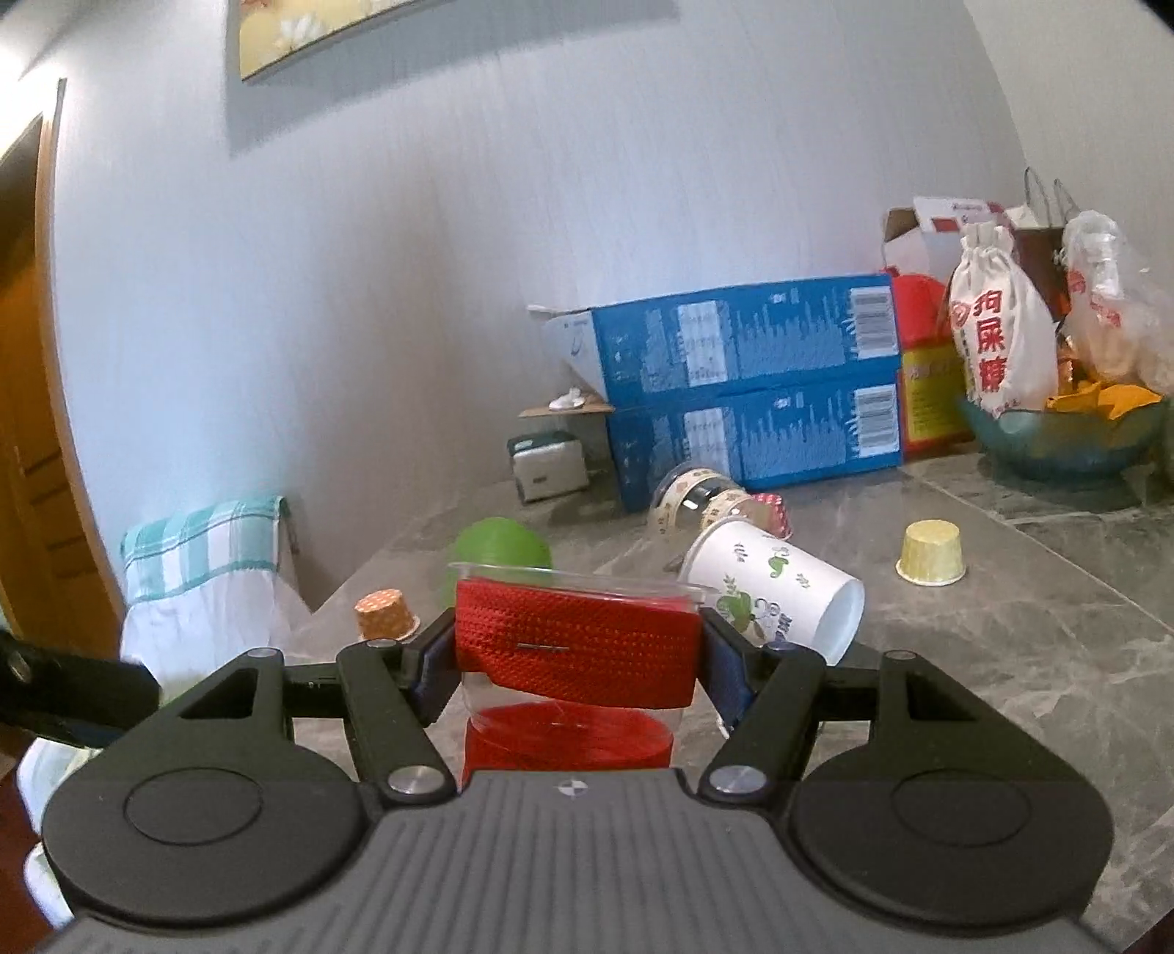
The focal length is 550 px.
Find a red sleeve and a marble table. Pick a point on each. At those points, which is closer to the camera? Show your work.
Red sleeve: at (577, 643), depth ≈ 11.9 cm
Marble table: at (991, 661), depth ≈ 20.6 cm
Compare the depths: 11.9 < 20.6
Closer to the camera: red sleeve
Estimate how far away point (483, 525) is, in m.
0.366
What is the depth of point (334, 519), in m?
0.854
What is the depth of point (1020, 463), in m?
0.375
